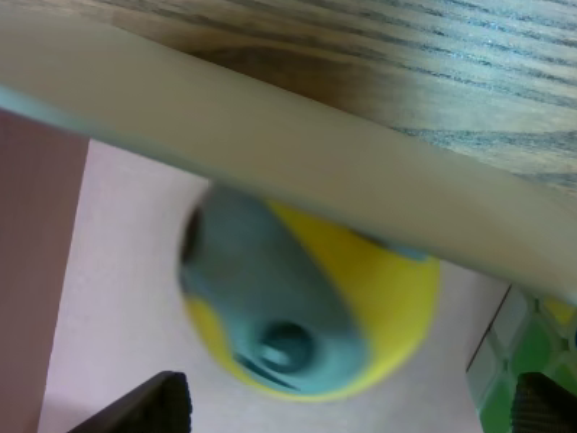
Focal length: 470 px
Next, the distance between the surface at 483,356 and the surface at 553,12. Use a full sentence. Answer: Between the surface at 483,356 and the surface at 553,12, the distance is 9.7 centimetres.
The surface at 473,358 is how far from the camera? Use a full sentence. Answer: The surface at 473,358 lies at roughly 14.1 centimetres from the camera.
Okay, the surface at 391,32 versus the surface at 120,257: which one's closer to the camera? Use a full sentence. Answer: Comparing the surface at 391,32 and the surface at 120,257, the smaller distance from the camera belongs to the surface at 391,32.
